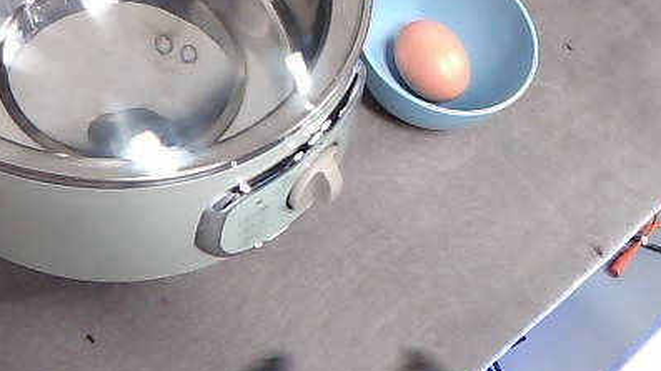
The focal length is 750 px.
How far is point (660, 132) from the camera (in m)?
0.536
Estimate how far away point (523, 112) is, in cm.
52.0
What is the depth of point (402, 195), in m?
0.476
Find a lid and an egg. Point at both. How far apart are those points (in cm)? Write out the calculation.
Lid: pixel (52, 64), depth ~ 41.8 cm
Egg: pixel (433, 62), depth ~ 47.2 cm
Offset in the image plane ~ 21.7 cm
Depth offset = 47.2 - 41.8 = 5.4 cm
Total distance = sqrt(offset in the image plane**2 + depth offset**2) = sqrt(21.7**2 + 5.4**2) = 22.4 cm
